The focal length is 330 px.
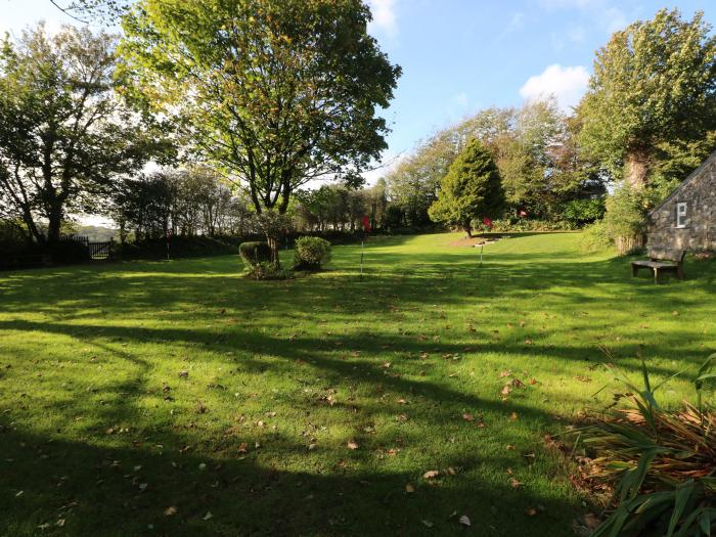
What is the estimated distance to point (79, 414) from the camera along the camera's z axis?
4301 mm

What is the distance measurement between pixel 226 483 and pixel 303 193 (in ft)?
48.2

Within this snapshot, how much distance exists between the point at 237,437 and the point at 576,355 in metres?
5.43

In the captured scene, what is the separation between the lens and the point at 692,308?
25.7ft

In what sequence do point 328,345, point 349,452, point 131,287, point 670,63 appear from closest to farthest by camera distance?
point 349,452 < point 328,345 < point 131,287 < point 670,63

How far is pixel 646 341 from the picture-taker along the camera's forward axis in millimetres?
6000

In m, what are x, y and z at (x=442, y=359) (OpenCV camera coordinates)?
(1.46, 1.57, 5.75)

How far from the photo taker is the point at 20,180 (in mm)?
21328

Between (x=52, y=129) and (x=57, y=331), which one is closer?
(x=57, y=331)

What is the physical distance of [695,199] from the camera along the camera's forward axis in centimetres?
1422

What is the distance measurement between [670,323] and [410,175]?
4476cm

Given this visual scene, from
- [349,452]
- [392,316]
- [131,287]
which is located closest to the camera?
[349,452]

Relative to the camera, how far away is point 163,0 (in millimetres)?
11508

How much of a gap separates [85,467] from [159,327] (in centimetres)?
466

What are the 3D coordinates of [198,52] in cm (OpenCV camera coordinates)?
(-577, -783, 1206)

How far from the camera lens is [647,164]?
885 inches

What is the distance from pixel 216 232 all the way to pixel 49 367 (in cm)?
3107

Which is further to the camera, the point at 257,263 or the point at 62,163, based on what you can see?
the point at 62,163

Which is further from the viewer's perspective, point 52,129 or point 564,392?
point 52,129

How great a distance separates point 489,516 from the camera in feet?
8.98

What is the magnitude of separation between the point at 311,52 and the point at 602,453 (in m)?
13.7

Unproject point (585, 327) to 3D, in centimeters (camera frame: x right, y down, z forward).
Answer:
(476, 124, 695)

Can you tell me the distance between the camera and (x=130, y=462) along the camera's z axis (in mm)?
3484
